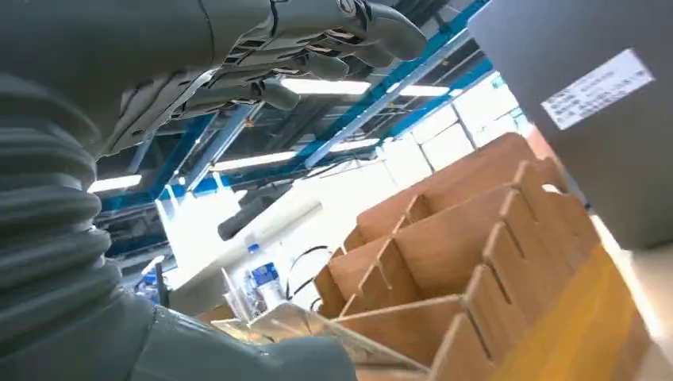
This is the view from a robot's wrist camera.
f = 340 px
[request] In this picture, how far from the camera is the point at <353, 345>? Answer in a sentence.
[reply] From the lens, the point at <353, 345> is about 141 millimeters away.
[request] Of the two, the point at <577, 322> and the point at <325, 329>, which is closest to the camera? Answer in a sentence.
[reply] Comparing the point at <577, 322> with the point at <325, 329>, the nearer to the camera is the point at <325, 329>.
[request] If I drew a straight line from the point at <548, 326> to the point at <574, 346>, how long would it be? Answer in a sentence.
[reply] As the crow flies, the point at <548, 326> to the point at <574, 346> is 19 millimeters.
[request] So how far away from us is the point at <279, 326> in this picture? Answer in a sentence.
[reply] The point at <279, 326> lies at roughly 150 millimeters from the camera.
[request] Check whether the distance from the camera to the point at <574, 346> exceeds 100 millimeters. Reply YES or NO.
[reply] YES
